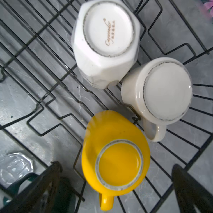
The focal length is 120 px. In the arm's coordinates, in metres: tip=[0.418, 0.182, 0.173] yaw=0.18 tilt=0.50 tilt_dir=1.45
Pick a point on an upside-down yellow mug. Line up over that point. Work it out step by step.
Upside-down yellow mug: pixel (111, 128)
Going straight down, the gripper lands at: (108, 154)
Gap right in the picture ≈ 0.003 m
Gap up in the picture ≈ 0.024 m
Picture right, in the arm's axes = (cos(yaw), sin(yaw)) = (cos(0.18), sin(0.18)) = (0.984, 0.179)
Picture up, in the arm's axes = (-sin(yaw), cos(yaw)) = (-0.179, 0.984)
Move = gap right × picture right + gap up × picture up = 0.003 × (0.984, 0.179) + 0.024 × (-0.179, 0.984) = (-0.001, 0.024) m
Target = tip + move = (0.418, 0.182) + (-0.001, 0.024) = (0.417, 0.206) m
Distance to move = √((-0.001)² + 0.024²) = 0.024 m
Already lined up (within 0.02 m)? 0.024 ≥ 0.02, so no
